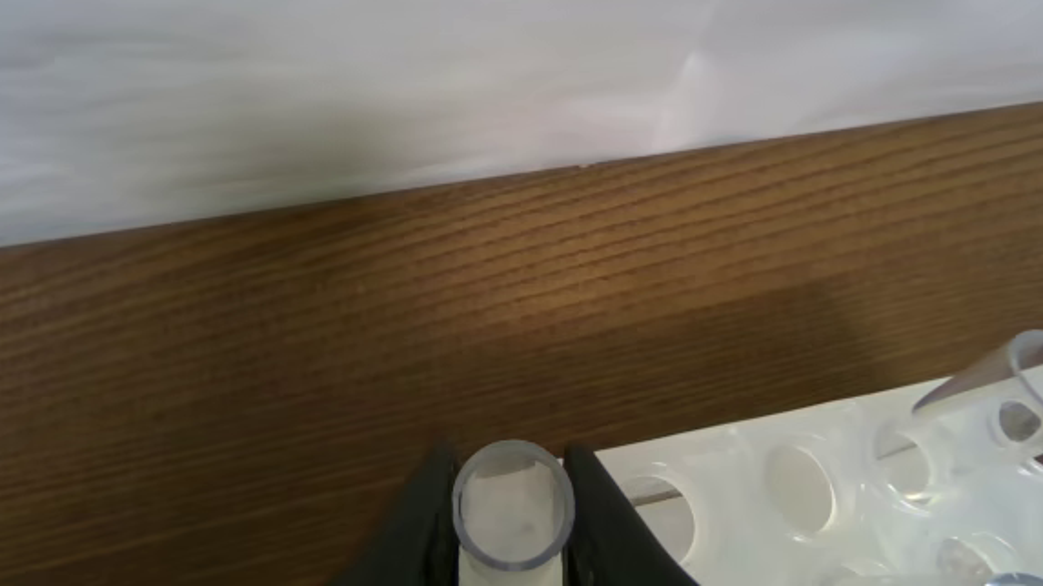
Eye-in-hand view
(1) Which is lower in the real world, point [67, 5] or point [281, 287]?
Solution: point [281, 287]
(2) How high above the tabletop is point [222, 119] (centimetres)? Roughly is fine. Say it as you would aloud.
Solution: five centimetres
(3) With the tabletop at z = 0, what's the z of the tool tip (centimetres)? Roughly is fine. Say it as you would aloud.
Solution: eleven centimetres
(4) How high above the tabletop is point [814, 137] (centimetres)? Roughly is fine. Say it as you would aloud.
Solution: zero centimetres
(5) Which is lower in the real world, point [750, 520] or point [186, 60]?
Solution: point [750, 520]
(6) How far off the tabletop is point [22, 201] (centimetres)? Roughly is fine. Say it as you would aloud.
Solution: two centimetres
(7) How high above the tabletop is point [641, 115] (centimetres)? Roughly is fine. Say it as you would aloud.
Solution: three centimetres
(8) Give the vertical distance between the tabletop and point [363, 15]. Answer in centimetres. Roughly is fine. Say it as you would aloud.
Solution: nine centimetres
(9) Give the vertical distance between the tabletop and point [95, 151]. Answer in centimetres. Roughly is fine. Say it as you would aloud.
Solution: four centimetres
